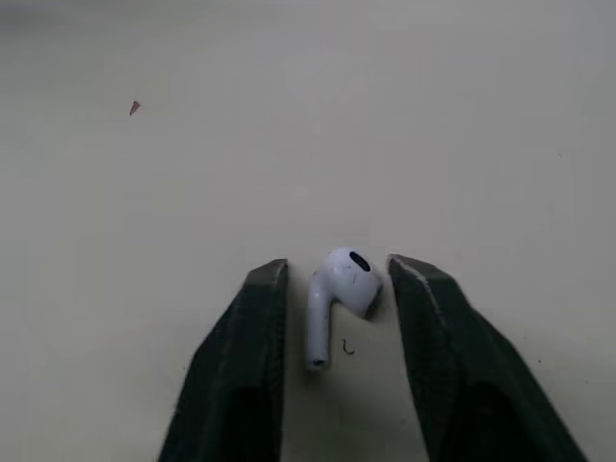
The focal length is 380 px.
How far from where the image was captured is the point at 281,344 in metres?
0.076

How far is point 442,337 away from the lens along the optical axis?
0.065 meters

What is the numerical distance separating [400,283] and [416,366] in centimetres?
1.8

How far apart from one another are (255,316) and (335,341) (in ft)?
0.108

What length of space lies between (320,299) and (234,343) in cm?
3.5

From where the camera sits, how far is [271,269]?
0.265ft

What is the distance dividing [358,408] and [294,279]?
36 millimetres

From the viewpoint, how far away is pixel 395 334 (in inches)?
3.80

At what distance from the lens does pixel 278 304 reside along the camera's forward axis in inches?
2.92

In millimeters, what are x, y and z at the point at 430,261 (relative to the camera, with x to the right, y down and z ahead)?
(34, 8, 105)

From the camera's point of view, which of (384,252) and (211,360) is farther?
(384,252)

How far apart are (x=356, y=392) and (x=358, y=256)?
0.033m

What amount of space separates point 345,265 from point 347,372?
0.026 meters

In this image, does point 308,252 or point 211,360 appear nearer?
point 211,360

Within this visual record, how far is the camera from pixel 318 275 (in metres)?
0.099

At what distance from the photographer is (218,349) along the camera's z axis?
2.59 inches

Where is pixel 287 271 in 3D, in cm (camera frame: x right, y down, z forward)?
(-0.6, 1.0, 9.6)

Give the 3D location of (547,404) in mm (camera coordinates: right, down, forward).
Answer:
(39, 28, 61)

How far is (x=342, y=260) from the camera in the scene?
0.096 m

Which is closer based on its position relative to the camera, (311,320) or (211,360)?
(211,360)

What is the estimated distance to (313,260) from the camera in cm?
10.5
